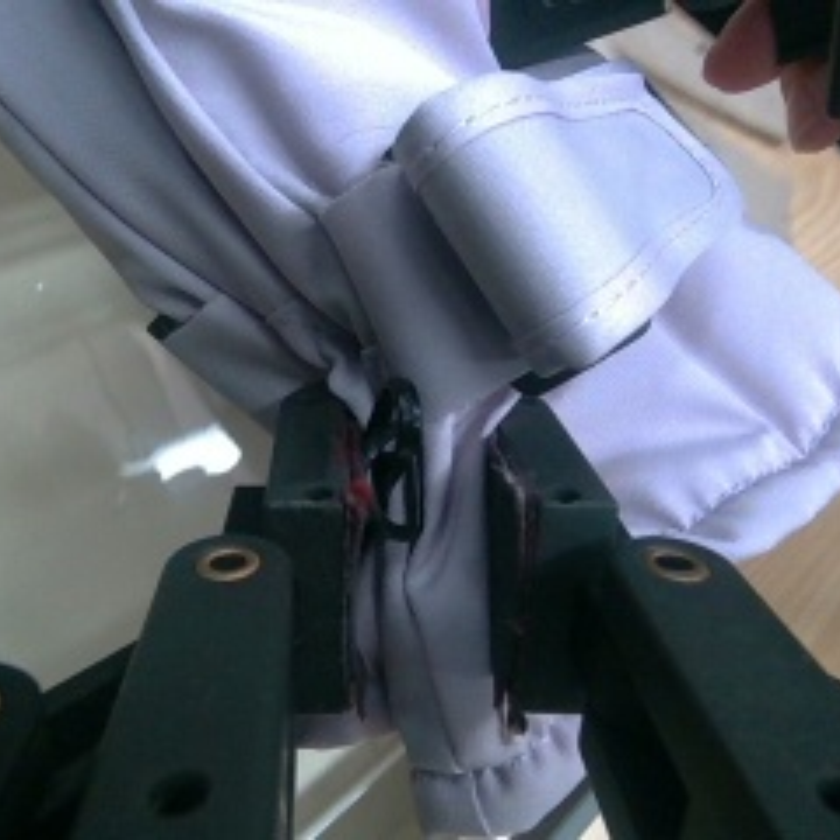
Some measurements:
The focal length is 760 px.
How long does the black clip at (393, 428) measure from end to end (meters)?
0.02 m
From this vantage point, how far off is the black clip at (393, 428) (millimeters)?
91 mm
